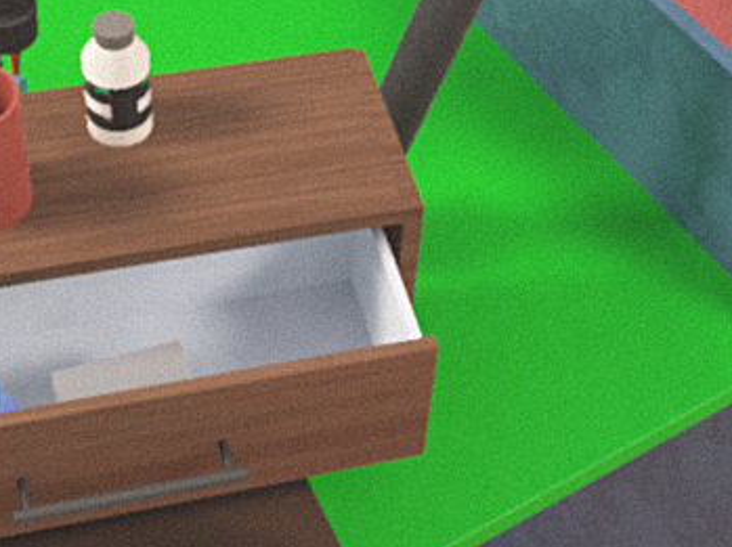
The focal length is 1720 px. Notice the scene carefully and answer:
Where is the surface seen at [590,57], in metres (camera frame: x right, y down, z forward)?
(0.230, -0.222, 1.757)

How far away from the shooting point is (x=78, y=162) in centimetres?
130.6

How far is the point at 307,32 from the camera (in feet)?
6.226

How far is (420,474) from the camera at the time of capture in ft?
5.009

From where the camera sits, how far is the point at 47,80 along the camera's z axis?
182.5cm

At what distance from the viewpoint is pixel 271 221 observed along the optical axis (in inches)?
50.31

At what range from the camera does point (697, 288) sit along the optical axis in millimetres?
1686

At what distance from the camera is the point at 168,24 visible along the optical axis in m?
1.894

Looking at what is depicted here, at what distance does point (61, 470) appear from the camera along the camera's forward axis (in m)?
1.224

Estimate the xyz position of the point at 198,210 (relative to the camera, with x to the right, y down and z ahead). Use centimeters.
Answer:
(-12.5, -4.7, 128.1)

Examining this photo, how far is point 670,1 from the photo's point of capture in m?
1.632
